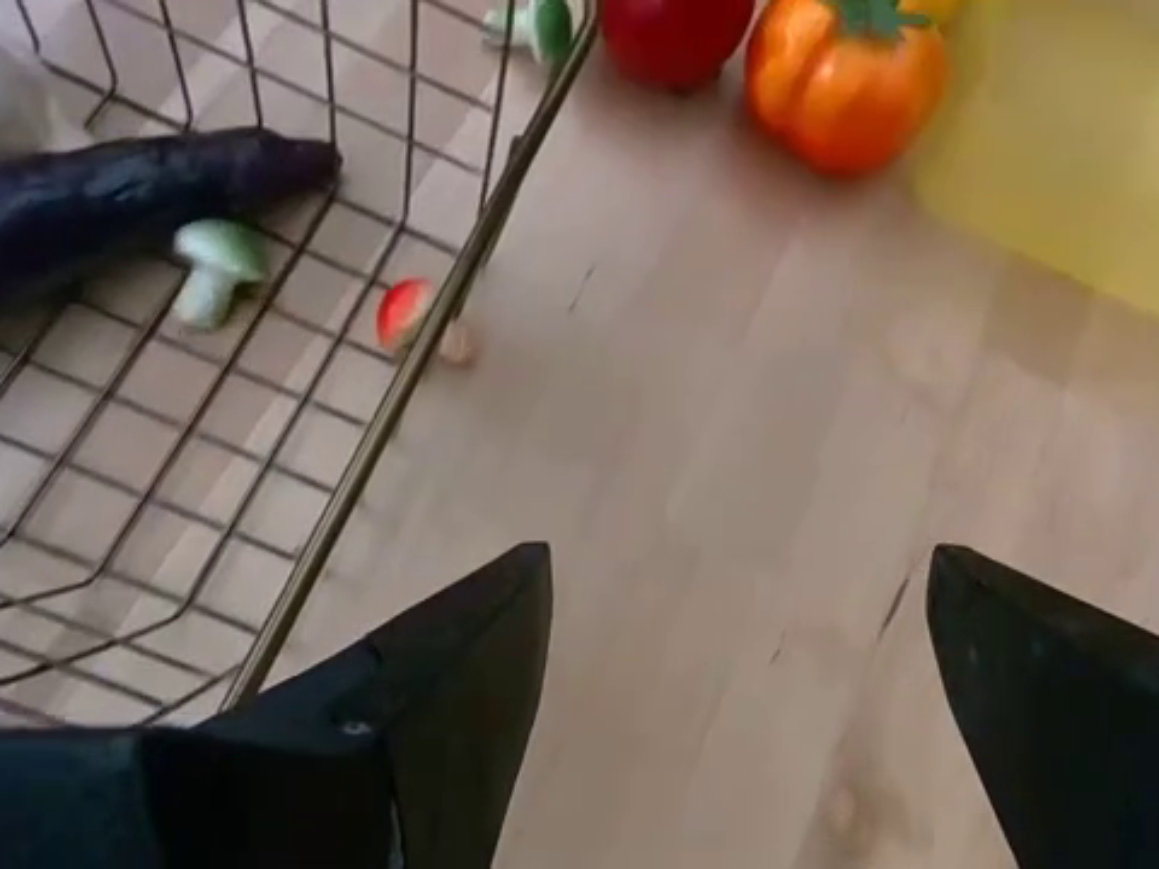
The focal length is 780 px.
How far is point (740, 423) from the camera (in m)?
0.31
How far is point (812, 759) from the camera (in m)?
0.28
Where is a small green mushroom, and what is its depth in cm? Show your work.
Location: (218, 245)
Edge pixels: (218, 327), (222, 221)
Apparent span = √((222 - 218)² + (327 - 221)²) = 106 px
Actual span ≈ 3.6 cm
Depth = focal length · actual span / apparent span = 780 · 3.6 / 106 = 26.5 cm
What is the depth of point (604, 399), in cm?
30.1
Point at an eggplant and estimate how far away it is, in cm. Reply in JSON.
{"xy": [3, 230], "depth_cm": 22.8}
